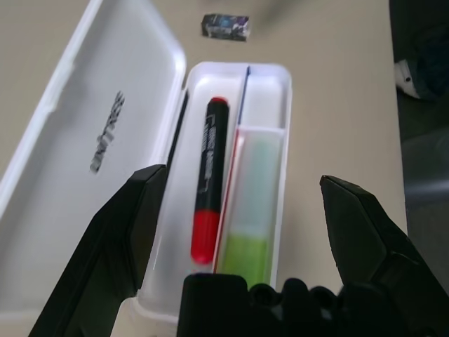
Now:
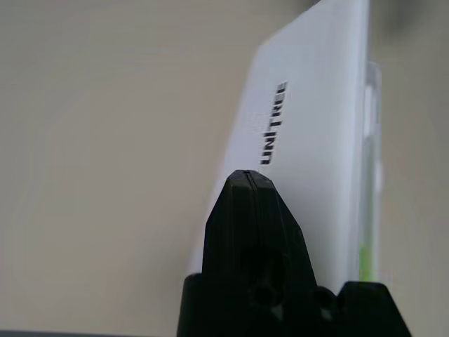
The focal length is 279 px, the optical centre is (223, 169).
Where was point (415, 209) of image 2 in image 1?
[310, 207]
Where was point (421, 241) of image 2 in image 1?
[313, 234]
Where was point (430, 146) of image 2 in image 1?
[324, 151]
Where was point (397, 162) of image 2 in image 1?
[299, 167]
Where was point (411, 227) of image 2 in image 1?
[306, 223]
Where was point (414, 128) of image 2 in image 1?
[313, 135]
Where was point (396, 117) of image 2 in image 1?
[300, 125]
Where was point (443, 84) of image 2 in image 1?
[337, 94]
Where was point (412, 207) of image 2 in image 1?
[308, 205]
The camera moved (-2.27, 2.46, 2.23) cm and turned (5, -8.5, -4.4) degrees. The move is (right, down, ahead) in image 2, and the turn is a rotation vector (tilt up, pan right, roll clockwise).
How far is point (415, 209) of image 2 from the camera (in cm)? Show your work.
Same point in image 1: (310, 207)
Lens distortion: small
With the camera's turn undone = (310, 207) rotated by (-5, 8.5, 4.4) degrees = (356, 244)
Shift in x = 356 − 415 = -59 px
Pixels from centre = 356 − 223 = 133 px
Depth = (focal length × move right − pixels from centre × move ahead) ÷ shift = (279 × (-2.27) − 133 × 2.23) ÷ (-59) = (-633.33 − 296.59) ÷ (-59) = -929.92 ÷ (-59) = 15.8 cm
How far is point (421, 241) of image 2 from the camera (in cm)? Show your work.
Same point in image 1: (313, 234)
Lens distortion: small
With the camera's turn undone = (313, 234) rotated by (-5, 8.5, 4.4) degrees = (358, 274)
Shift in x = 358 − 421 = -63 px
Pixels from centre = 358 − 223 = 135 px
Depth = (focal length × move right − pixels from centre × move ahead) ÷ shift = (279 × (-2.27) − 135 × 2.23) ÷ (-63) = (-633.33 − 301.05) ÷ (-63) = -934.38 ÷ (-63) = 14.8 cm
